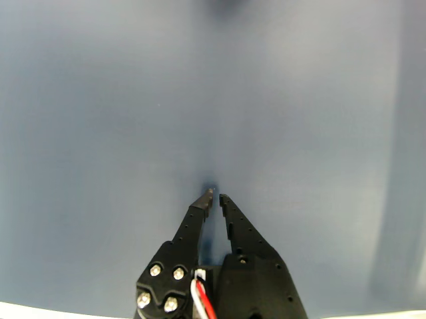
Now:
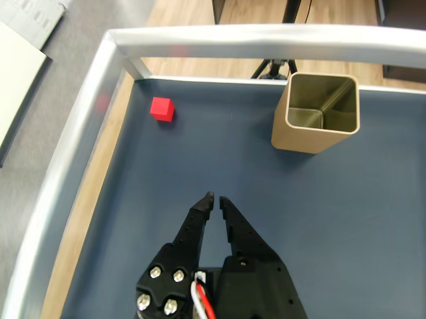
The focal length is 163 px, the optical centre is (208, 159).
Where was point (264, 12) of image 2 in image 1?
out of view
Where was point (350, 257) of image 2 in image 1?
[289, 140]
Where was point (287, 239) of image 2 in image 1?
[206, 128]
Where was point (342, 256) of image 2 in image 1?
[279, 141]
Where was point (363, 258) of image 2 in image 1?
[305, 140]
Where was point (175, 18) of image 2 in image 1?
out of view
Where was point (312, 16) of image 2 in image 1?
out of view
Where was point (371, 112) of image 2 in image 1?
out of view
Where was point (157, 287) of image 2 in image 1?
on the gripper
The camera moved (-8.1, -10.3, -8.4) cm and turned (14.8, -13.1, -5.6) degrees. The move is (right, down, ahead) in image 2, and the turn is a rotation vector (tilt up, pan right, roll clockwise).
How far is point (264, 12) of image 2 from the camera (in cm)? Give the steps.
Match in image 1: out of view, so can't triangulate
Estimated depth ≈ 98.6 cm
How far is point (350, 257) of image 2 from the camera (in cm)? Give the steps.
Match in image 1: (289, 140)
Lens distortion: small
With the camera's turn undone = (289, 140) rotated by (-14.8, 13.1, 5.6) degrees = (343, 194)
Disparity in y = 194 - 257 = -63 px
Pixels from centre = 194 - 159 = 35 px
Depth = (focal length × move down - pixels from centre × move ahead) / disparity = (163 × (-10.3) - 35 × (-8.4)) / (-63) = (-1678.9 - (-294)) / (-63) = -1384.9 / (-63) = 22.0 cm
